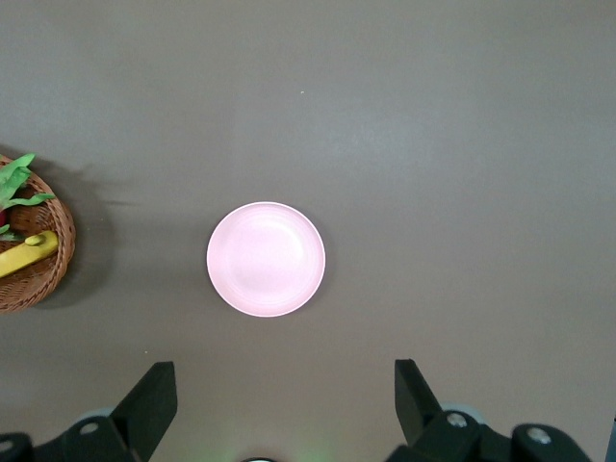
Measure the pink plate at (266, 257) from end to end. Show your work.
True span ≈ 20.0 cm
Endpoints: (206, 259), (325, 259)
Span in pixels = 325 - 206 = 119 px
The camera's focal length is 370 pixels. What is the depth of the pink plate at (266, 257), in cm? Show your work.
Distance from the camera = focal length · true span / span in pixels = 370 · 20.0 / 119 = 62.2 cm
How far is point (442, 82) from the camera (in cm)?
61.7
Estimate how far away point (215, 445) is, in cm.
69.6
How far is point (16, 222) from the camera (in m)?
0.606
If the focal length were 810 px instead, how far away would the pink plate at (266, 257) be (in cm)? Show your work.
Distance from the camera = focal length · true span / span in pixels = 810 · 20.0 / 119 = 136.1 cm
